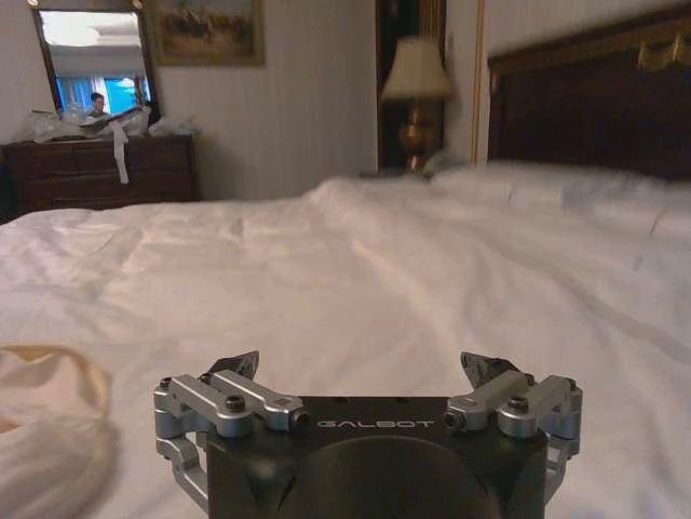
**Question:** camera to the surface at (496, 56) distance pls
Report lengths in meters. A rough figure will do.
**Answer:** approximately 2.03 meters

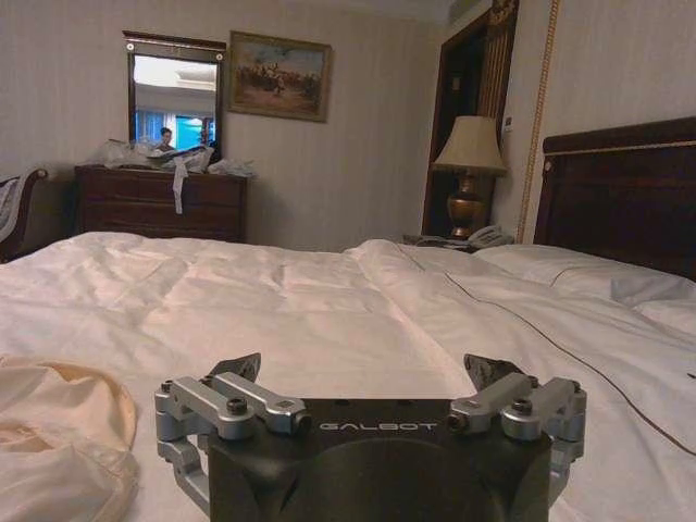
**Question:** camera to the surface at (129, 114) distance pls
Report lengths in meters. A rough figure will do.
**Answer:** approximately 3.34 meters

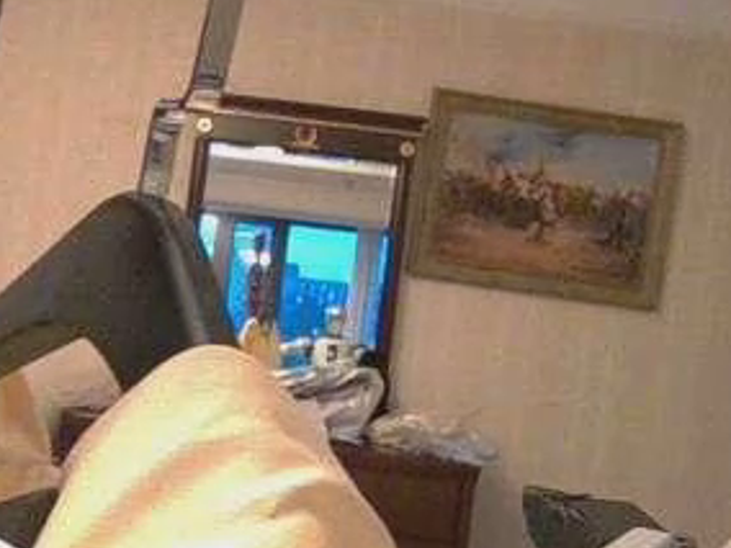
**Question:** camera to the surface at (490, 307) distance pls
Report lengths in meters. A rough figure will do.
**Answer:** approximately 3.41 meters

